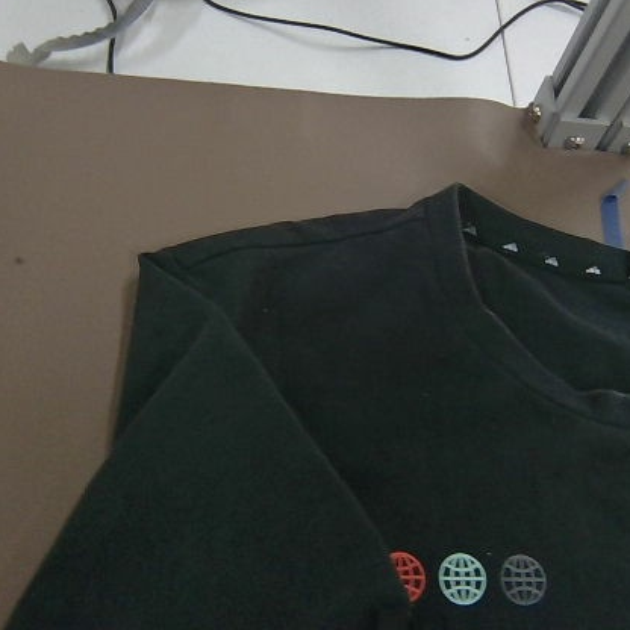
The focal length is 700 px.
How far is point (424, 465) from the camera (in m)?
0.280
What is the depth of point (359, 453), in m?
0.278
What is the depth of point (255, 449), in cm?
26.8
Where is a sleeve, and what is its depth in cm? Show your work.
Location: (215, 523)
Edges: (111, 454), (387, 555)
Apparent span = sqrt((387 - 111)**2 + (555 - 454)**2) = 294 px
Physical span ~ 10.7 cm
Distance = focal length * physical span / apparent span = 700 * 10.7 / 294 = 25.5 cm
